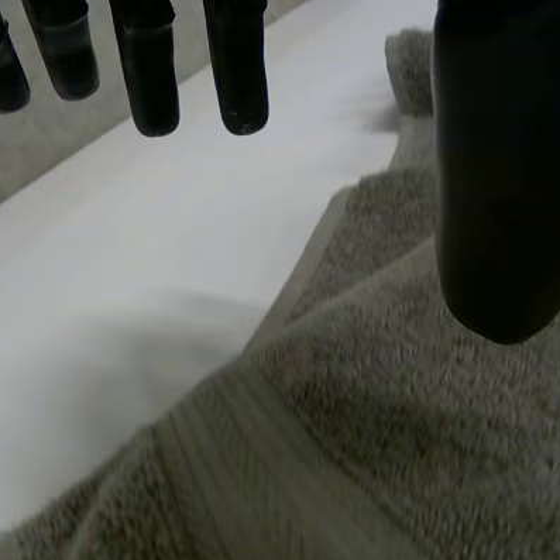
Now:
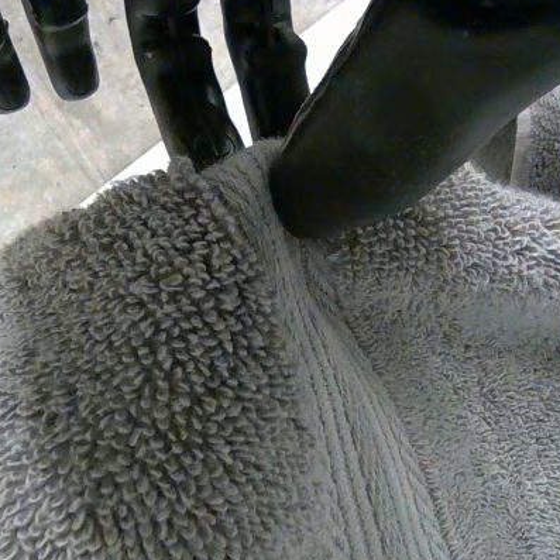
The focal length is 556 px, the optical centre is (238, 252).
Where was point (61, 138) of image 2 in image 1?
out of view
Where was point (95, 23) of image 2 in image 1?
out of view
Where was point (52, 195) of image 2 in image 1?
out of view
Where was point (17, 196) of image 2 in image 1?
out of view
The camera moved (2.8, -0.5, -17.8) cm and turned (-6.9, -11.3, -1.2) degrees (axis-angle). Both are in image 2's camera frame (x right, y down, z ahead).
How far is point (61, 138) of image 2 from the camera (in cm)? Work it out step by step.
In image 1: out of view, so can't triangulate
Depth by eye: about 70.9 cm
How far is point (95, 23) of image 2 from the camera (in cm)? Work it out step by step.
In image 1: out of view, so can't triangulate
Depth by eye: about 70.7 cm
